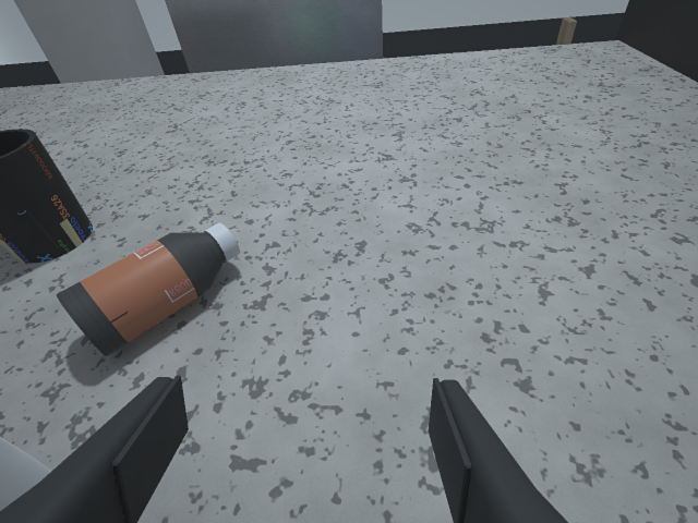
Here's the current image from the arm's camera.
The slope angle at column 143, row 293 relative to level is 58 degrees.
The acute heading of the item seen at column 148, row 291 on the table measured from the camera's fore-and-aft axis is 48 degrees.
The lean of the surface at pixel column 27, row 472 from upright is 1 degree.
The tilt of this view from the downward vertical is 47 degrees.
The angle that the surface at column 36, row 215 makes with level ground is 88 degrees.
